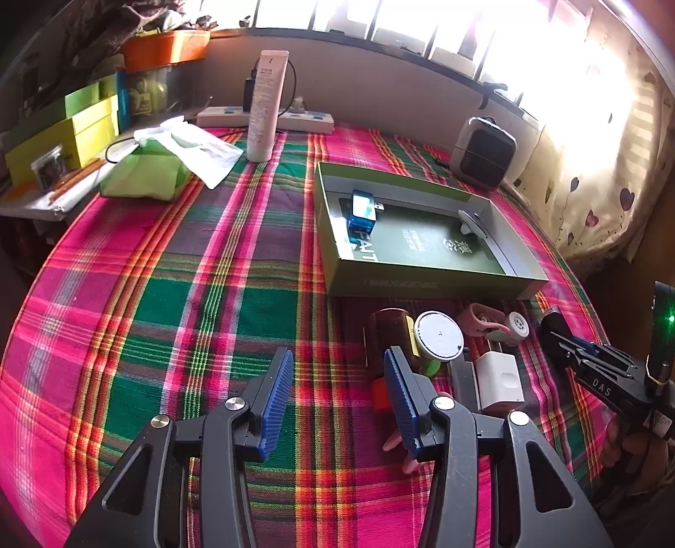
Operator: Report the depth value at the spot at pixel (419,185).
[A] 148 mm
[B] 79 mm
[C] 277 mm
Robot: C
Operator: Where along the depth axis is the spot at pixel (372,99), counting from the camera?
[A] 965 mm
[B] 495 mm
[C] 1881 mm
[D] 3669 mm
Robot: B
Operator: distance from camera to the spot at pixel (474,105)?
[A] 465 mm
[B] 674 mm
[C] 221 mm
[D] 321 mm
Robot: A
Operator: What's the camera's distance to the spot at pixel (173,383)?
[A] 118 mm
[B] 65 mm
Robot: A
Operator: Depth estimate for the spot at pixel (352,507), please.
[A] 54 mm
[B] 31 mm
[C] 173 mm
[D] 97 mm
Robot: D
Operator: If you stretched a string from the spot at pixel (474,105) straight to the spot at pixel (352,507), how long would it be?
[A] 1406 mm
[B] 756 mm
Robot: B
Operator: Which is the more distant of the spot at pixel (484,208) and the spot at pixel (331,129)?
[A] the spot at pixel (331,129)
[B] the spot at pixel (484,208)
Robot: A
